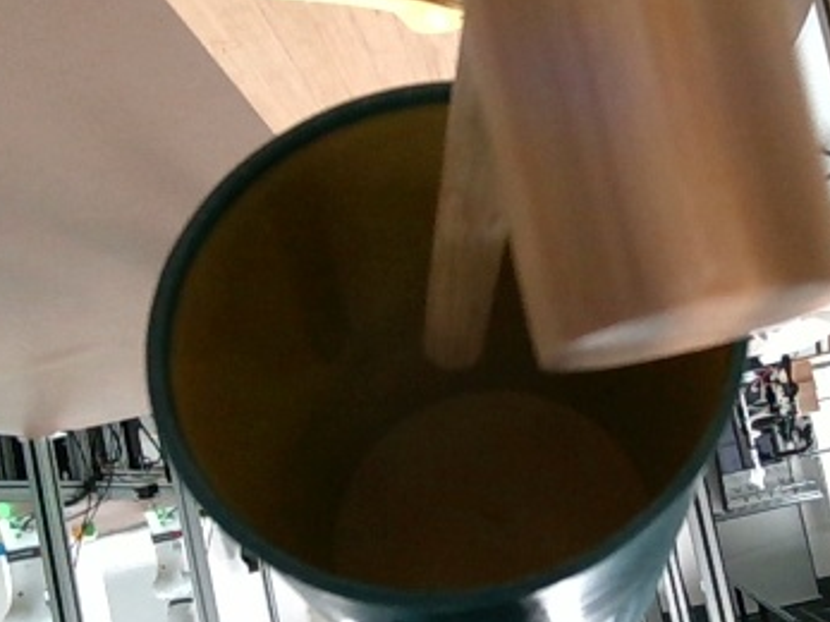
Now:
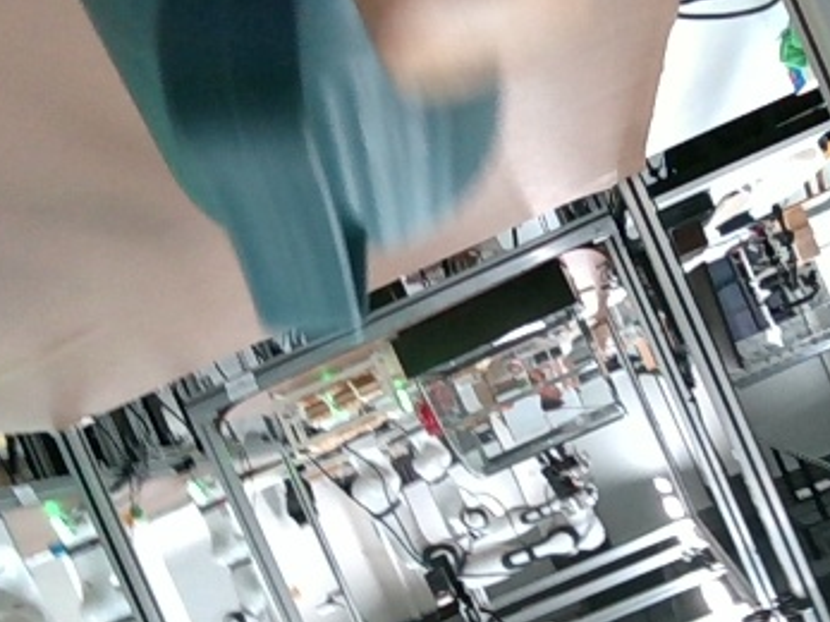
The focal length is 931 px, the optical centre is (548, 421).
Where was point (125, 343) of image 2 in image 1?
[117, 367]
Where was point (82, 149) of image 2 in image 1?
[121, 180]
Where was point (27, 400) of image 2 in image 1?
[3, 404]
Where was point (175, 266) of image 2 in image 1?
hidden
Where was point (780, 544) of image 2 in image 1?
out of view
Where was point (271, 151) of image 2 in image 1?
moved
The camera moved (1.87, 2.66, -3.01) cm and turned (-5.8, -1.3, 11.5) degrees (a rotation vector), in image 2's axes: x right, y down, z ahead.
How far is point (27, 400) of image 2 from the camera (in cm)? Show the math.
In image 1: (3, 404)
Lens distortion: small
Corrected for the turn = (3, 404) rotated by (5.8, 1.3, -11.5) degrees = (28, 417)
Parallax in y = 417 − 400 = 17 px
Pixels from centre = 417 − 421 = -4 px
Depth = (focal length × move down − pixels from centre × move ahead) / parallax = (931 × 2.66 − (-4) × (-3.01)) / 17 = (2476.46 − 12.04) / 17 = 2464.42 / 17 = 145.0 cm
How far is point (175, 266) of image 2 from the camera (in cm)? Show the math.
In image 1: hidden, so can't triangulate
Depth ≈ 110.6 cm
